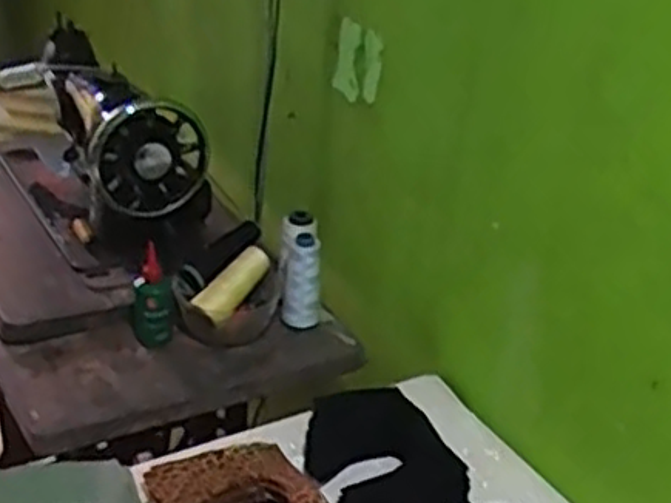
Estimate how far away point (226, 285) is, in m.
1.05
